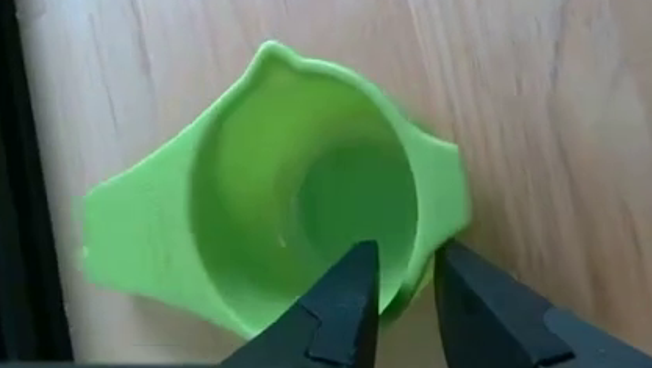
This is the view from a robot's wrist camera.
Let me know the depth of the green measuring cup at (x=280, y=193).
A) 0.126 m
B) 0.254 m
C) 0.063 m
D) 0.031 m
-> A) 0.126 m
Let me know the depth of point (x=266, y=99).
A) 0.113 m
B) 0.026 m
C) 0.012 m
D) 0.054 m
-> A) 0.113 m
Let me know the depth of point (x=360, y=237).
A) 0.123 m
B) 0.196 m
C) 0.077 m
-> A) 0.123 m
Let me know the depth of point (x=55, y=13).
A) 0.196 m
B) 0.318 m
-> A) 0.196 m
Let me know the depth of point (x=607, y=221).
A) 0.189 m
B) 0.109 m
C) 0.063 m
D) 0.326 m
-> B) 0.109 m
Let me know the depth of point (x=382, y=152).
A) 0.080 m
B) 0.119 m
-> B) 0.119 m
